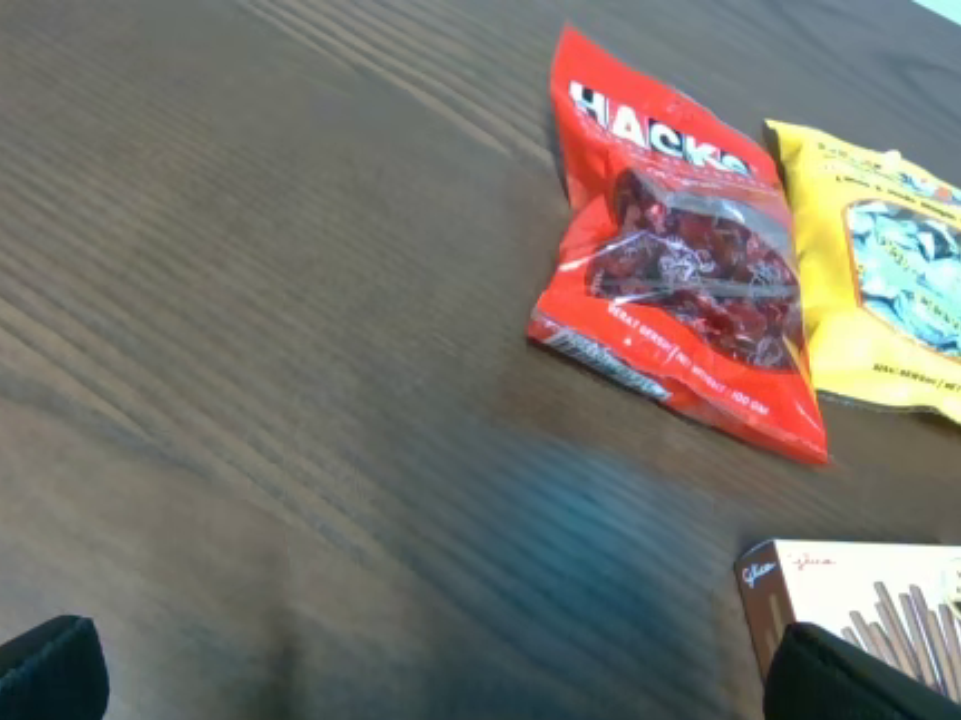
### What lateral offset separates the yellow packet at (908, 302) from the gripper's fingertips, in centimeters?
For the yellow packet at (908, 302): 17.9 centimeters right.

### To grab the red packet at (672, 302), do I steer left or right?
I'm going with right.

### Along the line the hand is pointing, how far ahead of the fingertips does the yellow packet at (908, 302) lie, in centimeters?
Approximately 18.7 centimeters.

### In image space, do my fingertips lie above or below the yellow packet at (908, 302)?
The fingertips appear below the yellow packet at (908, 302) in the image.

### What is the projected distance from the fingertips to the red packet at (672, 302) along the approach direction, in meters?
0.148 meters along the approach axis.

